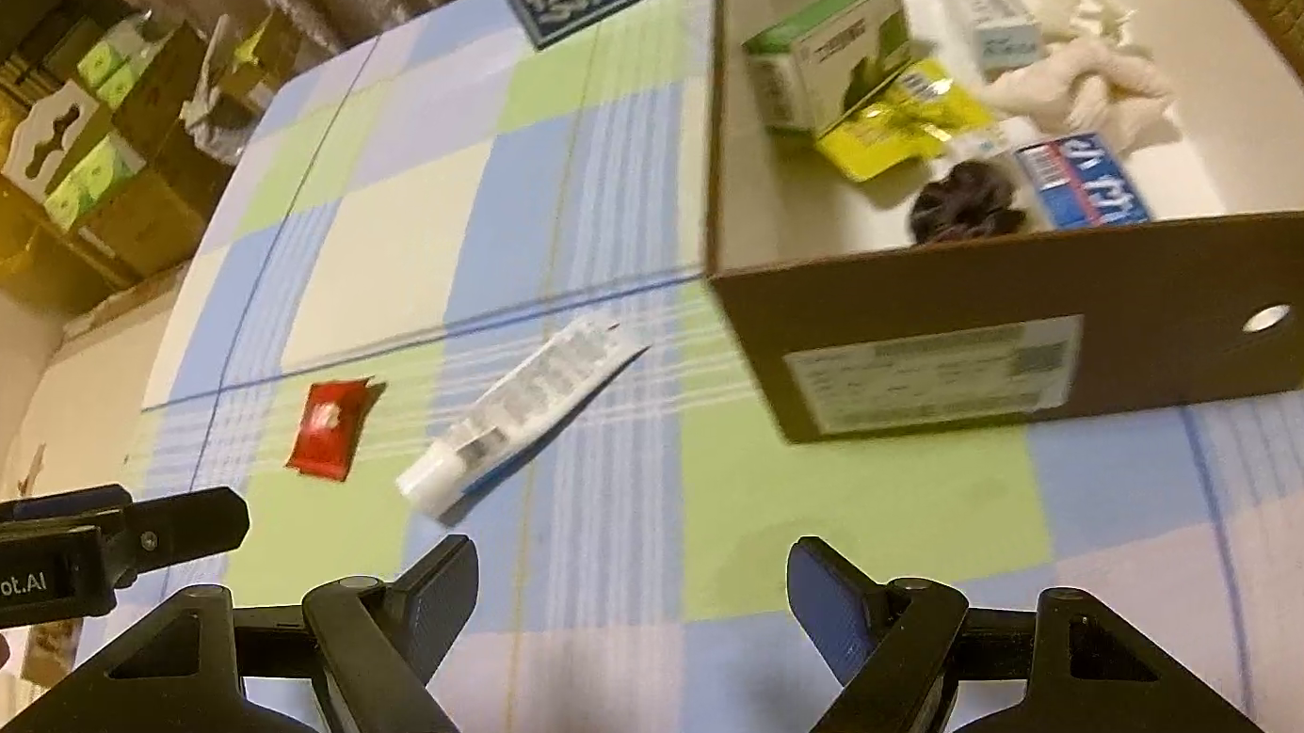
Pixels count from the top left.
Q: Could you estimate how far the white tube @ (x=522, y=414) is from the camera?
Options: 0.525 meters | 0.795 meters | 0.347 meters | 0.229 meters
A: 0.347 meters
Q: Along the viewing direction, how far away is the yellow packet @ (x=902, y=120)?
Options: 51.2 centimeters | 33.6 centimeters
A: 33.6 centimeters
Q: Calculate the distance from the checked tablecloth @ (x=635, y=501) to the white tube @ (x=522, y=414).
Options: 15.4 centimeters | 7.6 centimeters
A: 7.6 centimeters
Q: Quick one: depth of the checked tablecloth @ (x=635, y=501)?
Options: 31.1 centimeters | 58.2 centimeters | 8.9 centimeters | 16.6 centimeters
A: 31.1 centimeters
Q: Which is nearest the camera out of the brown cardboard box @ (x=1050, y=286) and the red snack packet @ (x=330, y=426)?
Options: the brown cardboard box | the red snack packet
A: the brown cardboard box
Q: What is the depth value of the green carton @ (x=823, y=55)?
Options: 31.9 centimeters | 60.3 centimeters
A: 31.9 centimeters
